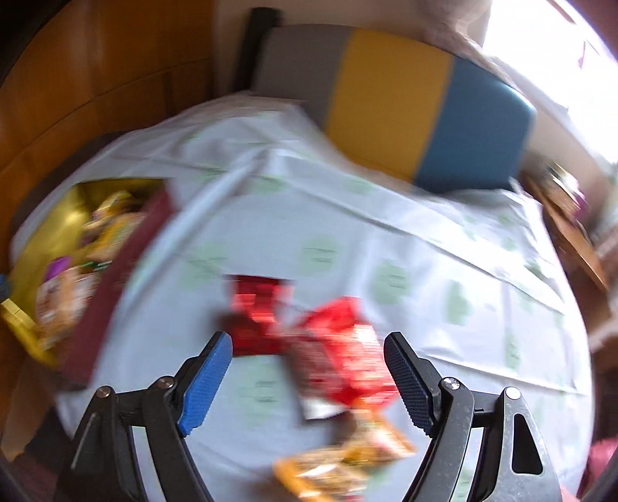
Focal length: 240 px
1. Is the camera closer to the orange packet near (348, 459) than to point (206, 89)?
Yes
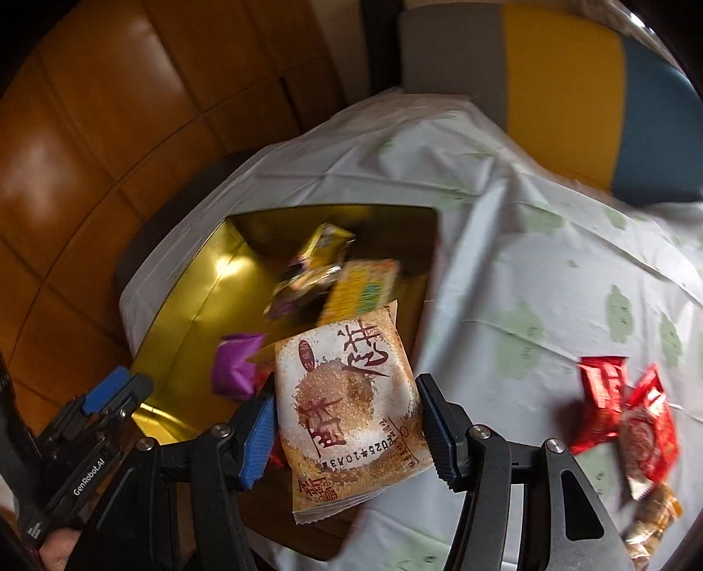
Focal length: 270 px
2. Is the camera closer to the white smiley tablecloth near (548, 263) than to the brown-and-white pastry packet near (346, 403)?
No
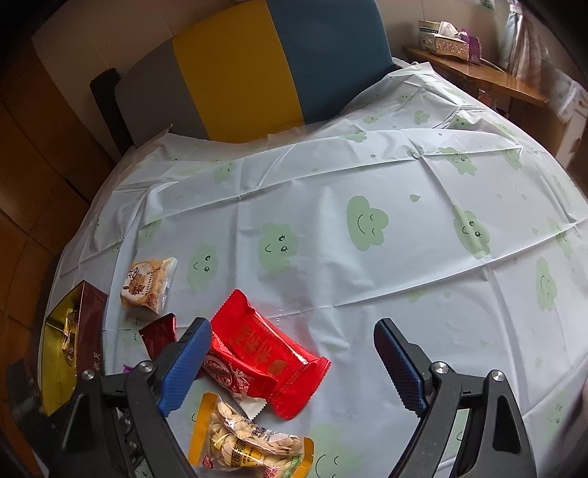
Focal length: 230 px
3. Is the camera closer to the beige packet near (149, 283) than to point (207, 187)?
Yes
